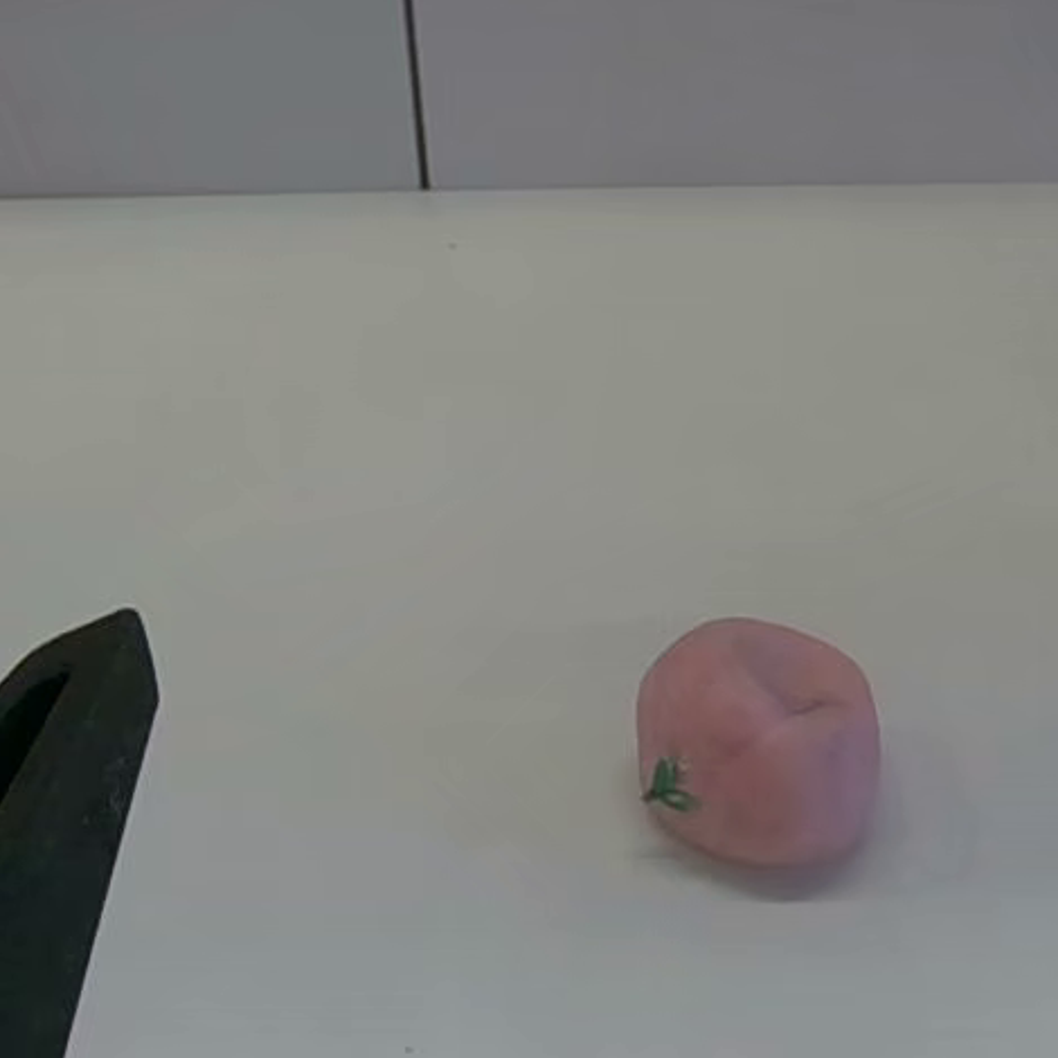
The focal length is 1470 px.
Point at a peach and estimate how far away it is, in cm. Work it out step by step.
Pixel: (757, 741)
Opposite edges: (758, 620), (758, 872)
Apparent span = 872 - 620 = 252 px
Actual span: about 6.5 cm
Depth = focal length * actual span / apparent span = 1470 * 6.5 / 252 = 37.9 cm
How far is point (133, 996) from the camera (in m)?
0.354
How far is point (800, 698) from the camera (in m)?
0.359
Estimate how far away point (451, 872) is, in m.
0.378
